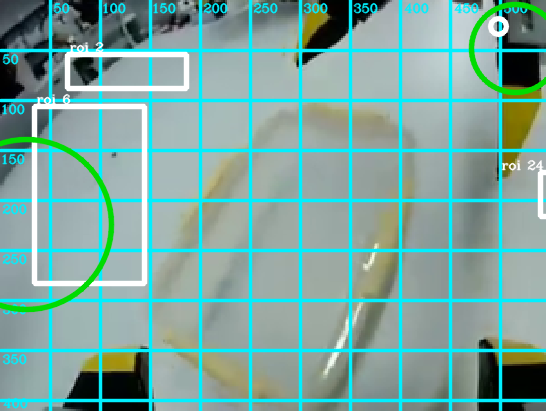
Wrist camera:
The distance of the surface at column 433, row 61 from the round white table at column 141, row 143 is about forty-four centimetres.
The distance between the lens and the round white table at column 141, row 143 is thirty-nine centimetres.
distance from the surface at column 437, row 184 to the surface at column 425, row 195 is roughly two centimetres
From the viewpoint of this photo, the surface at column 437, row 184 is twenty-two centimetres away.
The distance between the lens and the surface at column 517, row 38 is nine centimetres.
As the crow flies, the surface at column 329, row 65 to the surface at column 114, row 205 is thirty-four centimetres.
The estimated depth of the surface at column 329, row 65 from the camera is thirty-eight centimetres.
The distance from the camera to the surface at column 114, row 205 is thirty-two centimetres.
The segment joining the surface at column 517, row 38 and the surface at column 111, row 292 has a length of thirty-five centimetres.
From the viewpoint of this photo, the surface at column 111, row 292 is twenty-four centimetres away.
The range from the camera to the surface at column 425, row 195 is twenty-two centimetres.
